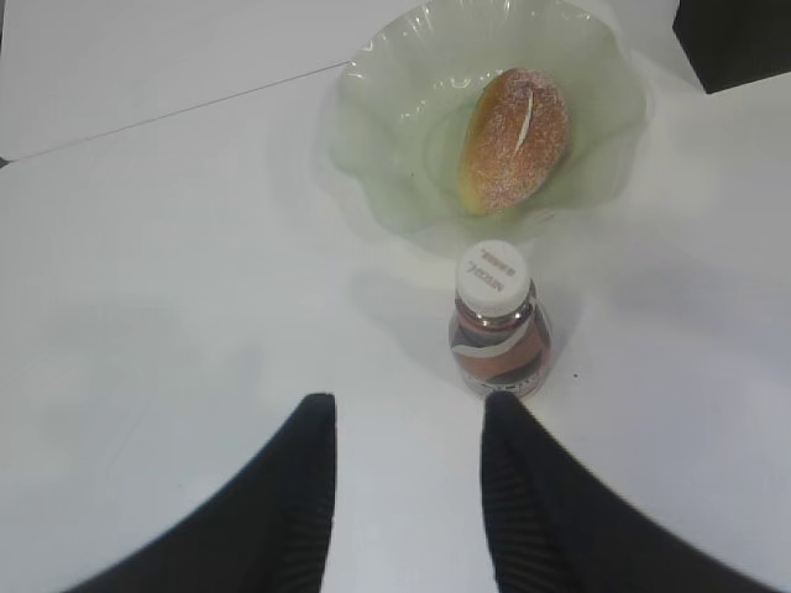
Not the length, the width: how wide is the bottle cap? Tell me briefly.
Answer:
Something like 3.1 centimeters.
Tell me how wide the bread is. Answer in a sentence.
Answer:
My estimate is 6.5 centimeters.
camera to the plate distance pls
Answer in a sentence.
Answer:
Its depth is about 48.6 centimeters.
How long is the bread at its longest point? Answer in a sentence.
Answer:
It's about 9.8 centimeters long.
